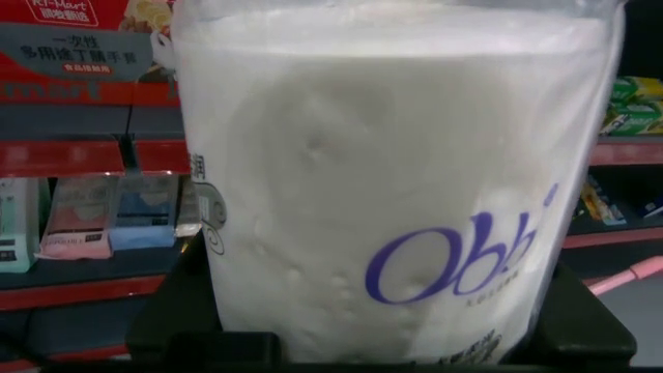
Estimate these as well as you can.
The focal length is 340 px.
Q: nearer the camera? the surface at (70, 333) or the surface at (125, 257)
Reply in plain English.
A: The surface at (125, 257), I think.
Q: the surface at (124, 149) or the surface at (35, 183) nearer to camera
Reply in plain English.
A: The surface at (124, 149) is the nearer one.
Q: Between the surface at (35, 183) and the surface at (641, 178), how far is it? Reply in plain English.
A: Approximately 64.9 inches.
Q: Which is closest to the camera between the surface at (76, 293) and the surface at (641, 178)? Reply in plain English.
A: Should be the surface at (76, 293).
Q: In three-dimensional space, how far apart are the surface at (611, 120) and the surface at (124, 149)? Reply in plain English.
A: Around 26.5 inches, point to point.
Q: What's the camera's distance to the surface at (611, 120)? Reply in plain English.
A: The depth is 20.4 inches.
